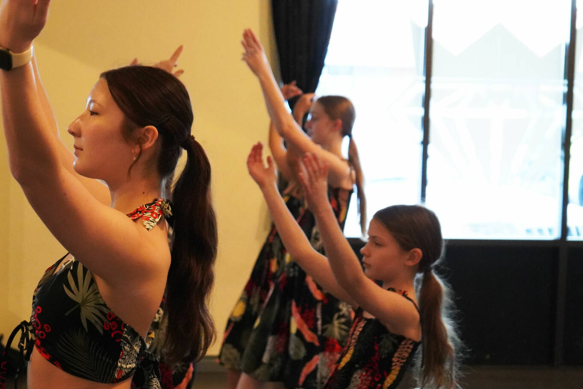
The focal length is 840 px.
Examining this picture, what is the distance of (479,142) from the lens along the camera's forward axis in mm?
5470

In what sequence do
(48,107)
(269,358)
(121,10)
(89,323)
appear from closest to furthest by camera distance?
(89,323), (48,107), (269,358), (121,10)

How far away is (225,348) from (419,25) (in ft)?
8.71

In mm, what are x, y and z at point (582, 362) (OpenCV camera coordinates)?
(1875, 1085, 5510)

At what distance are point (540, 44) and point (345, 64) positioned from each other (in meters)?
1.29

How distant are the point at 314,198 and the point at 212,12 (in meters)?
3.22

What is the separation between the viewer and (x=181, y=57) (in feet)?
16.3

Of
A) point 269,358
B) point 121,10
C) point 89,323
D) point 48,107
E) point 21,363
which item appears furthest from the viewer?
point 121,10

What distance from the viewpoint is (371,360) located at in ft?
7.22

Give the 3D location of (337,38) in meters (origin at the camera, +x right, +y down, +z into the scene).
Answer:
(0.28, -0.98, 5.28)

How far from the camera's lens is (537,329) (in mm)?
5486

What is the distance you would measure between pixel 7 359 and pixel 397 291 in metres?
1.21

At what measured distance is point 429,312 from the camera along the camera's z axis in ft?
7.46

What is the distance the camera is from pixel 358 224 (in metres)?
5.37

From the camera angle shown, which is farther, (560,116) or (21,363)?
(560,116)

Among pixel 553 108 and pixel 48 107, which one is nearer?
pixel 48 107

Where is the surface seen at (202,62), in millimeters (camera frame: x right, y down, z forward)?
(-534, -793, 5002)

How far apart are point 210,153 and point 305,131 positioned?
620 millimetres

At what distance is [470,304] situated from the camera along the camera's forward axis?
541 cm

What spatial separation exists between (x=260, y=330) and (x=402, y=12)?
8.47ft

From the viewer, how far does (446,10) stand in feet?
17.7

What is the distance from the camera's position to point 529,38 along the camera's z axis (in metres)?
5.51

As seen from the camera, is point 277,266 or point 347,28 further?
point 347,28
